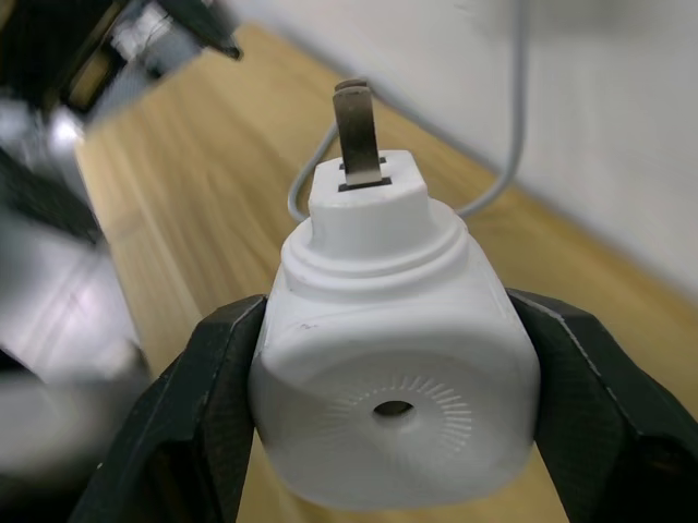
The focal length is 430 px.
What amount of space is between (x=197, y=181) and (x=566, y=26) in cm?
33.8

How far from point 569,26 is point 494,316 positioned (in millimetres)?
203

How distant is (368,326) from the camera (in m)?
0.07

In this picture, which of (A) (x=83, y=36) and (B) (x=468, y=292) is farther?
(A) (x=83, y=36)

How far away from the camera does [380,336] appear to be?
0.234 ft

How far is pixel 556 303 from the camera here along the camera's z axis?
8.3 centimetres

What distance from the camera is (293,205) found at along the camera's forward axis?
13.92 inches

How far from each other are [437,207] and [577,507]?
0.06m

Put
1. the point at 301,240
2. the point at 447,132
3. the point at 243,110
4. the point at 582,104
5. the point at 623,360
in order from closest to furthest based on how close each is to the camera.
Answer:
the point at 623,360 → the point at 301,240 → the point at 582,104 → the point at 447,132 → the point at 243,110

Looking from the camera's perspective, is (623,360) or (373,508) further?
(373,508)

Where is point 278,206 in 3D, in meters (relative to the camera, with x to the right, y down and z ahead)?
(-0.059, -0.050, 0.366)

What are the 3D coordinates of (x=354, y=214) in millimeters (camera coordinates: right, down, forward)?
(1, -9, 75)

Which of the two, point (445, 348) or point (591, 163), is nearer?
point (445, 348)

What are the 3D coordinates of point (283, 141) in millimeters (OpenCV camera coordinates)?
(-63, -121, 414)

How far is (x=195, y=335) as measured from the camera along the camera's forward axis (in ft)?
0.25

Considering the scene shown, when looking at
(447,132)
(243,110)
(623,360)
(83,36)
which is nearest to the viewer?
(623,360)

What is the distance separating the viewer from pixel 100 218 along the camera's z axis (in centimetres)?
44.0

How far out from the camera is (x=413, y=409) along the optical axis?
0.08m

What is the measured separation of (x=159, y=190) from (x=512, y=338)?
17.13 inches

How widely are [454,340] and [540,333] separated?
0.02 meters

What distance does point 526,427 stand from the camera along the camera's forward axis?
3.19 inches

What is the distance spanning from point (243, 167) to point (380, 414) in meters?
0.36

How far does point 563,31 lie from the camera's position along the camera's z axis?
210 millimetres
